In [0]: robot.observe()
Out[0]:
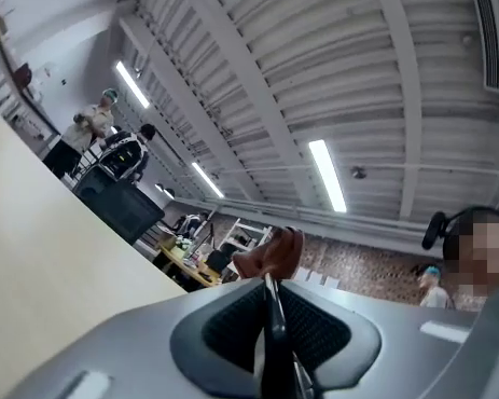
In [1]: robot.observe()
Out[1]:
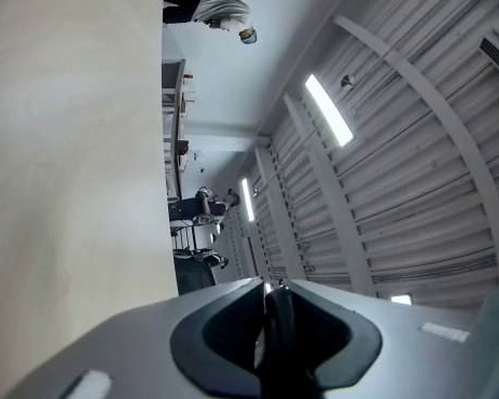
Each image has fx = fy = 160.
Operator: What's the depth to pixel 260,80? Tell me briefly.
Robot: Around 279 cm.
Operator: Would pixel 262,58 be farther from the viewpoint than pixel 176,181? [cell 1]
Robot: yes
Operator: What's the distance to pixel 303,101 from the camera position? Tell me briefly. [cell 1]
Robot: I'd estimate 301 cm.
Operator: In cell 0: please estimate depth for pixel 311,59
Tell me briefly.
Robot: Around 147 cm.
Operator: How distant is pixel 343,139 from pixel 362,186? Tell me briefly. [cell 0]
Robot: It's about 92 cm.
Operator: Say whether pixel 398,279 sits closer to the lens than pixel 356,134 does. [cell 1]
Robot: yes
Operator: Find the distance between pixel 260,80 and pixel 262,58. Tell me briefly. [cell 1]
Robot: Estimated: 46 cm.
